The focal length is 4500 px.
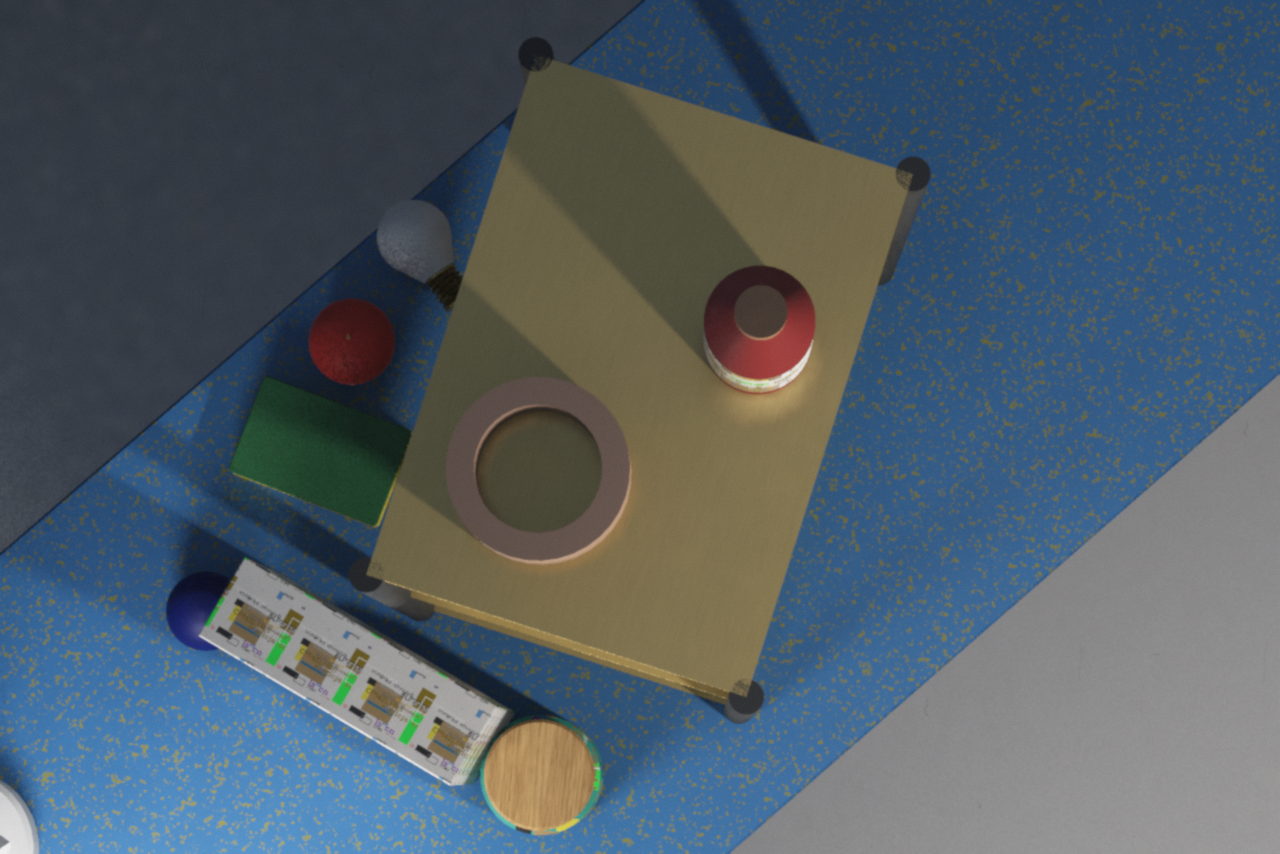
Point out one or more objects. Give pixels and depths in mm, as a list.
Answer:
- bulb [421, 247]: 3199 mm

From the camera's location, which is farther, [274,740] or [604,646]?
[274,740]

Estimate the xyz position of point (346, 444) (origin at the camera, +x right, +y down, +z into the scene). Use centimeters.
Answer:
(-20.9, 1.2, 321.3)

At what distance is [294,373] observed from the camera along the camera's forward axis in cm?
324.4

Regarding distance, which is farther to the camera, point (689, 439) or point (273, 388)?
point (273, 388)

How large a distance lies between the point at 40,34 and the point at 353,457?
98.7 centimetres

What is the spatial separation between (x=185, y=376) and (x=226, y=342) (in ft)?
0.16

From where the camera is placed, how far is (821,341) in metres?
2.71

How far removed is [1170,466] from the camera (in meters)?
3.23

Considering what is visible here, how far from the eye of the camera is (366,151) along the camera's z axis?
404.8 cm

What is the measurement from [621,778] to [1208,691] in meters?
0.94

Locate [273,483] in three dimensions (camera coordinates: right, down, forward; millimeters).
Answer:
(-261, 40, 3211)

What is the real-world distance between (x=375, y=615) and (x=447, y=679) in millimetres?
298

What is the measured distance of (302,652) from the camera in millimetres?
2943

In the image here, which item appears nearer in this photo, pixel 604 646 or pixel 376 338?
pixel 604 646

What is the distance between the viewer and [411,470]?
2.71m

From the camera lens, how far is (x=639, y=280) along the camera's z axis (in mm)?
2714

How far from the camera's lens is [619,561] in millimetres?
2702
